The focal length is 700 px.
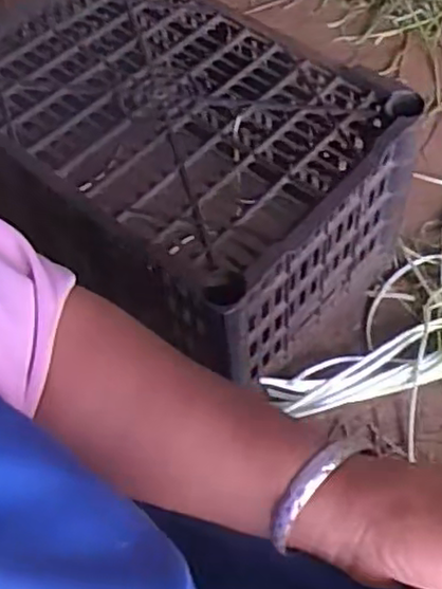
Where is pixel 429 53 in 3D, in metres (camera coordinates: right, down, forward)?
(0.373, -0.430, 1.204)

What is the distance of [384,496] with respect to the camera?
29.3 cm

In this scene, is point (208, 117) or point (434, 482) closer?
point (434, 482)

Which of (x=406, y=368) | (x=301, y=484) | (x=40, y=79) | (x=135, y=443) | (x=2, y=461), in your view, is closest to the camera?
(x=2, y=461)

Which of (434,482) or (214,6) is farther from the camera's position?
(214,6)

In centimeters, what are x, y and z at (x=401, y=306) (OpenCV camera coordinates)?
(23.7, 1.5, 92.1)

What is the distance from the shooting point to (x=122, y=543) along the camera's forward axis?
26.8 centimetres

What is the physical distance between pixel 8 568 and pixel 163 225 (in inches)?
18.40

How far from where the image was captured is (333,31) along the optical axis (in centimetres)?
122.0

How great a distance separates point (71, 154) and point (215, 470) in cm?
46.4

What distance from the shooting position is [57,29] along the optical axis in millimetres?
833

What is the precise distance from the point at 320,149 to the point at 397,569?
498 millimetres

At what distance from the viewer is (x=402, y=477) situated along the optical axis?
0.30 metres

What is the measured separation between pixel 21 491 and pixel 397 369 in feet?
2.22

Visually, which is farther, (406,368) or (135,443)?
(406,368)

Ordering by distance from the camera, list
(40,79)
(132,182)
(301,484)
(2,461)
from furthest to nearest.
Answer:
(40,79)
(132,182)
(301,484)
(2,461)

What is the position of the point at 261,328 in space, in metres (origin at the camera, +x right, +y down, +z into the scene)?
(0.043, 0.034, 0.743)

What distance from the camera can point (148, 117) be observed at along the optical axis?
74.0 centimetres

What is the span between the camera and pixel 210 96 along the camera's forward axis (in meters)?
0.76

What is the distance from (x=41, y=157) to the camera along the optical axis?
717mm

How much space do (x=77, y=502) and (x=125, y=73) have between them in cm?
60.3

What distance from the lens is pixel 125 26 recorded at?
0.83 metres
